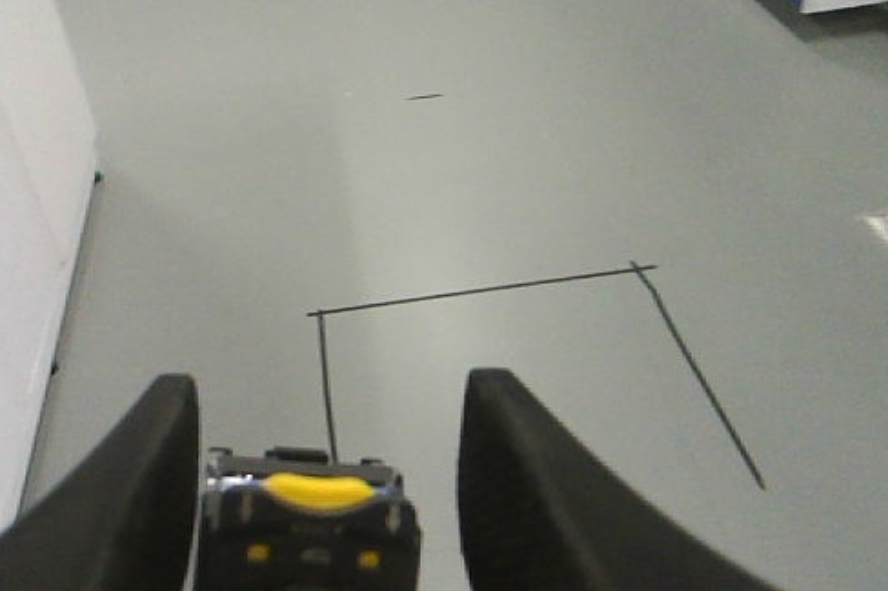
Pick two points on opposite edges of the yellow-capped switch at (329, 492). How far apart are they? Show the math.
Physical size ≈ 1.4 cm
Edges: (267, 489), (373, 495)
Apparent size = sqrt((373 - 267)^2 + (495 - 489)^2) = 106 px
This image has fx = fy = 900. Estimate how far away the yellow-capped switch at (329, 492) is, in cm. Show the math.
Depth = focal length * physical size / apparent size = 900 * 1.4 / 106 = 11.9 cm
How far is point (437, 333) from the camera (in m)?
1.573
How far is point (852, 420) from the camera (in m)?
1.337
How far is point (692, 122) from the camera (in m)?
2.013
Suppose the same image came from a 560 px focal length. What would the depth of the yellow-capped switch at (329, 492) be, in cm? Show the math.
Depth = focal length * physical size / apparent size = 560 * 1.4 / 106 = 7.4 cm
